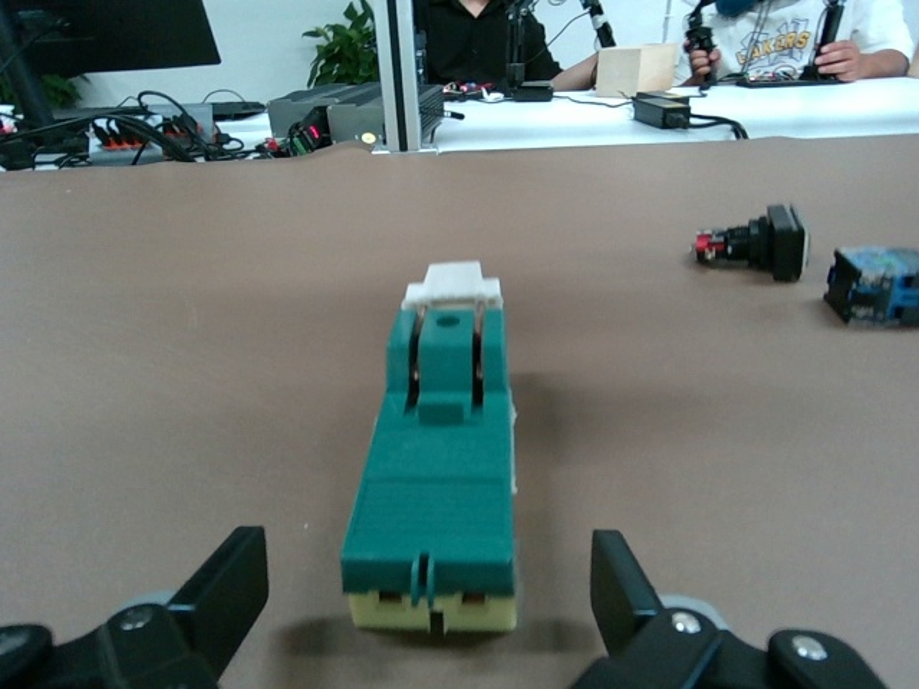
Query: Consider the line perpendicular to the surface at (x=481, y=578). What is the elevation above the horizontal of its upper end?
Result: 7 deg
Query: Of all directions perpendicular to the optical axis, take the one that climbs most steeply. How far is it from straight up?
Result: 30 deg
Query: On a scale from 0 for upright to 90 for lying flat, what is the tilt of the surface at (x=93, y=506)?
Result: 90 deg
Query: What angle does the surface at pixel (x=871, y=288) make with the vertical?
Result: 2 deg
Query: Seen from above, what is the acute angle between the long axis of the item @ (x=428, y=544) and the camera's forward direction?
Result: 5 deg
